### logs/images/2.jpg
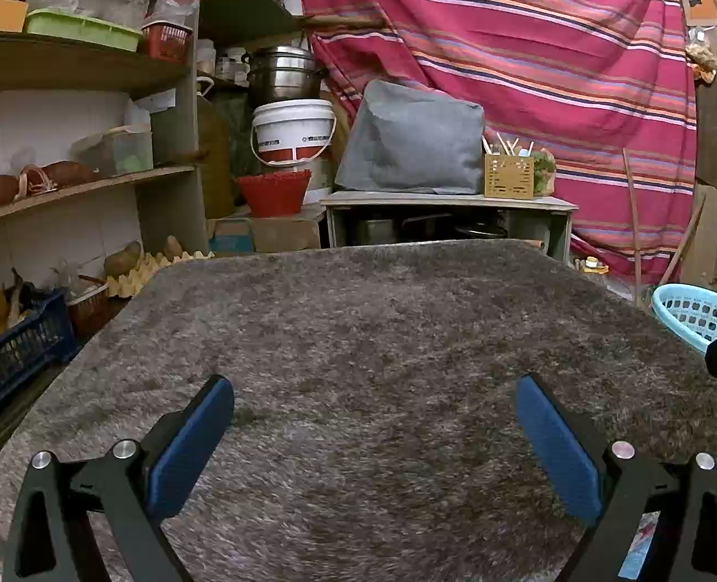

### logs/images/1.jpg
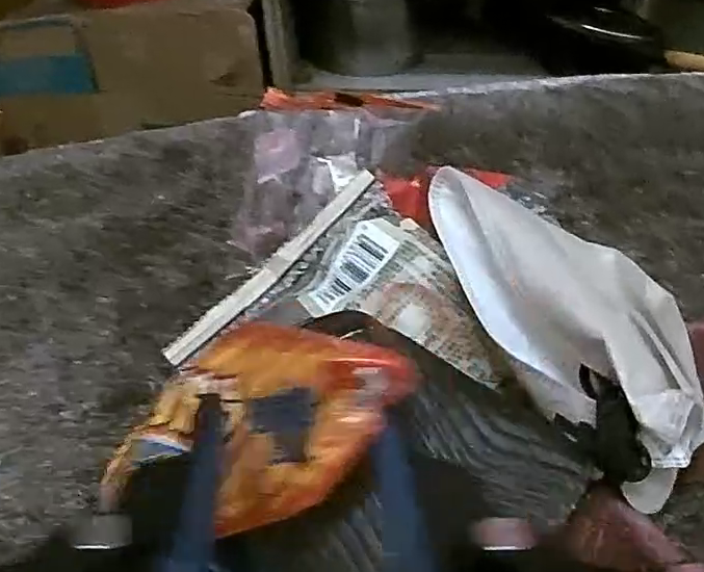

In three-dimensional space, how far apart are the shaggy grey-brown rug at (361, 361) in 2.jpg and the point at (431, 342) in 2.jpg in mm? 74
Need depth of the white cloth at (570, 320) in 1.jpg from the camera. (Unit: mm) 138
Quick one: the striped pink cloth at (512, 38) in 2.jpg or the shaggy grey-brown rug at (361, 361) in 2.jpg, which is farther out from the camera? striped pink cloth
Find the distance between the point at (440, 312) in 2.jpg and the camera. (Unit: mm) 397
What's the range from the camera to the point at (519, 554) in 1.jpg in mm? 79
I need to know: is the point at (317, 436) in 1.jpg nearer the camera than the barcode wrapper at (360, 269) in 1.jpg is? yes
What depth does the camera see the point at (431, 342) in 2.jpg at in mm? 337
